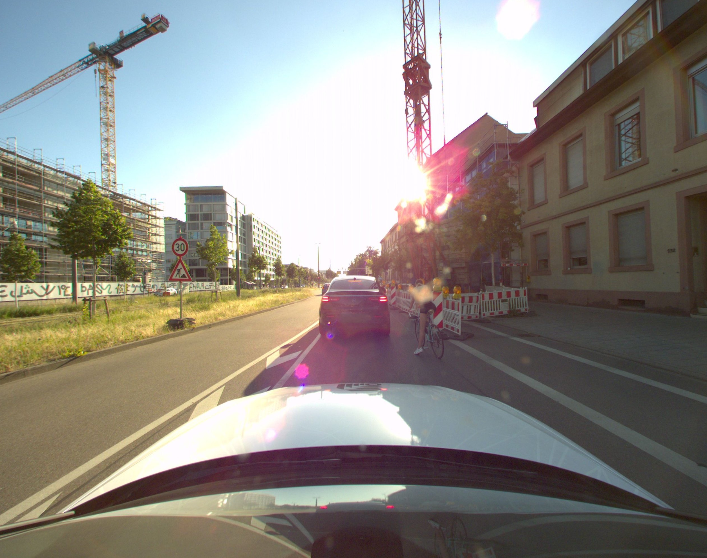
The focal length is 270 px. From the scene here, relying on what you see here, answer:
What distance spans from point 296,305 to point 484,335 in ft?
41.8

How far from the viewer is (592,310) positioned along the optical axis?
1045 centimetres

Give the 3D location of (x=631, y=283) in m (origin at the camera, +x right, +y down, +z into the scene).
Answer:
(9.95, 0.16, 9.74)

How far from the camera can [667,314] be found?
860 centimetres

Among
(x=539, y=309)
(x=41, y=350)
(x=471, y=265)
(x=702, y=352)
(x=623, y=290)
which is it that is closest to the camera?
(x=702, y=352)

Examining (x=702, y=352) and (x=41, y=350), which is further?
(x=41, y=350)

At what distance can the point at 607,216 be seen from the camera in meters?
10.5

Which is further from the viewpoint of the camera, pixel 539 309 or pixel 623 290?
pixel 539 309

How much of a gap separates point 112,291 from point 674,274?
61.7 metres

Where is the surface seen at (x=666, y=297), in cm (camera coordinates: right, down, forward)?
(998, 58, 863)

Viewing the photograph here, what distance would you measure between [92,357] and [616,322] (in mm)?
13451

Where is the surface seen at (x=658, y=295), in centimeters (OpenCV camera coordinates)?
(996, 55, 886)

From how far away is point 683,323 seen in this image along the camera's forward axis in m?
7.23

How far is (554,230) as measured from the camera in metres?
13.2

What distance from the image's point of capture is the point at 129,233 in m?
11.7

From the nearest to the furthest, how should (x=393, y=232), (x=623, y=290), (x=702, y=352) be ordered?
(x=702, y=352)
(x=623, y=290)
(x=393, y=232)

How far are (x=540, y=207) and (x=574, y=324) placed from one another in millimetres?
8296

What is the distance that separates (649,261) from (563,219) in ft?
13.5

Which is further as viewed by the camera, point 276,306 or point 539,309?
point 276,306

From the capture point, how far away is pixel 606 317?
891cm

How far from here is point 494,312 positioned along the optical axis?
1040cm

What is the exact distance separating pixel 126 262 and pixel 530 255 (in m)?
39.1

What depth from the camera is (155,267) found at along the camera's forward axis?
2540 inches
